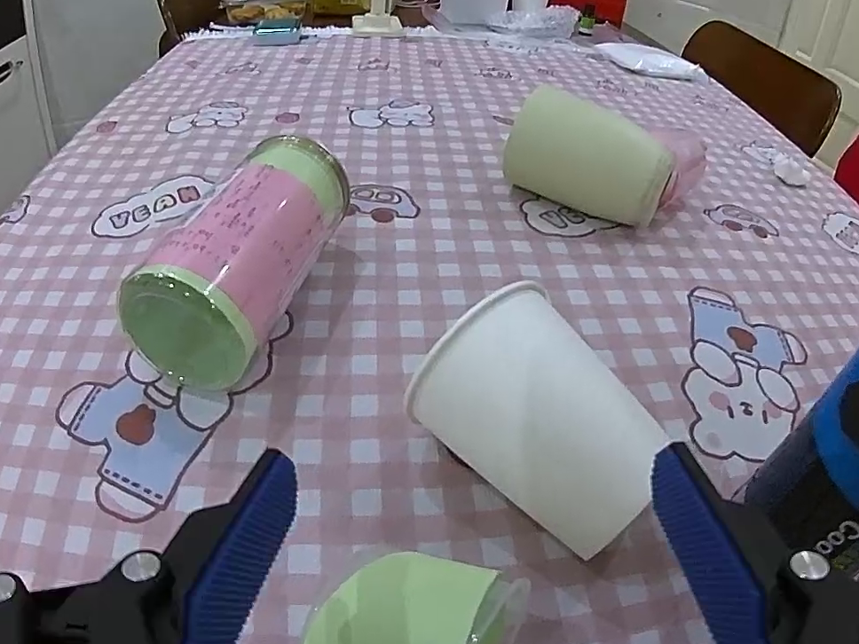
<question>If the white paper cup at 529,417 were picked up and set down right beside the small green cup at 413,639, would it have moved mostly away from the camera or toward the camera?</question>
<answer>Toward the camera</answer>
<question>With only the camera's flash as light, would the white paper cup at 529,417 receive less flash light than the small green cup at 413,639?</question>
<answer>Yes</answer>
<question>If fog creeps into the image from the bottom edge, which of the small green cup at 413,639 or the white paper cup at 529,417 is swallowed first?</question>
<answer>The small green cup</answer>
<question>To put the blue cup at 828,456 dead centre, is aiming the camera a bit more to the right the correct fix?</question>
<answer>Yes</answer>
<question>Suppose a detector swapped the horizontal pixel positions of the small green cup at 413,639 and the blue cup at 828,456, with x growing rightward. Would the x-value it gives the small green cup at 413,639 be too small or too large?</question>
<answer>Too large</answer>
